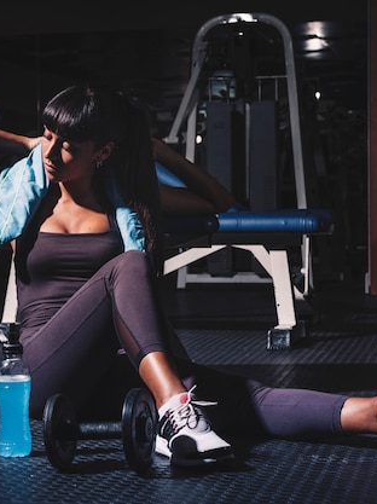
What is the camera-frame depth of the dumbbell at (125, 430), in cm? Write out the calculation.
Opposite edges: (42, 430), (156, 430)
Actual size parallel to the image plane: about 19.3 cm
Size in pixels = 156 - 42 = 114 px
Focal length: about 980 px
Distance from the camera = focal length * actual size / size in pixels = 980 * 19.3 / 114 = 165.9 cm
